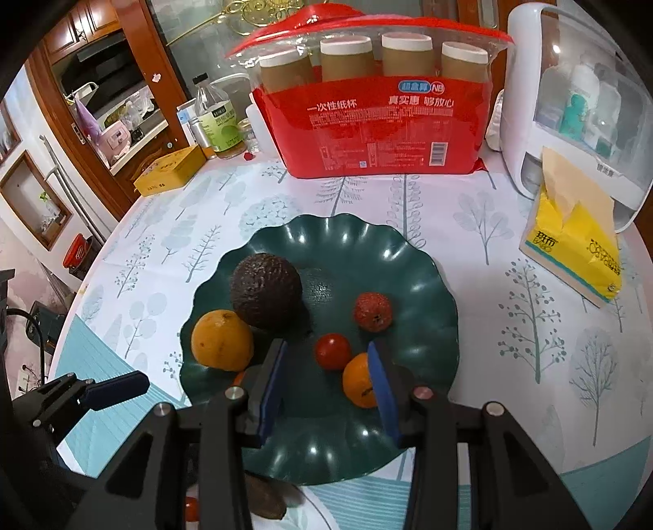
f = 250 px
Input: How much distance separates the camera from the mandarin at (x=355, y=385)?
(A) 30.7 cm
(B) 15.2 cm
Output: B
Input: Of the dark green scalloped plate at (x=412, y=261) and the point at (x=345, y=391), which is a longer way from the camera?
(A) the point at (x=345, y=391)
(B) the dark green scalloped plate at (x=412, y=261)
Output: B
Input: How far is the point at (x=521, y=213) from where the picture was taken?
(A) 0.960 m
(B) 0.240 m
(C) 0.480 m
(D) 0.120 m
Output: B
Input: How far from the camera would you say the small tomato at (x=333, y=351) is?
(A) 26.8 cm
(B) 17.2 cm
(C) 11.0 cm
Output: B
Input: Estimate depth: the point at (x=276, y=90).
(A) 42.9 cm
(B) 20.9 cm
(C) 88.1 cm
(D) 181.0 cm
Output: B
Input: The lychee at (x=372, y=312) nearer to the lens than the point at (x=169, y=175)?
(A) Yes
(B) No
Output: A
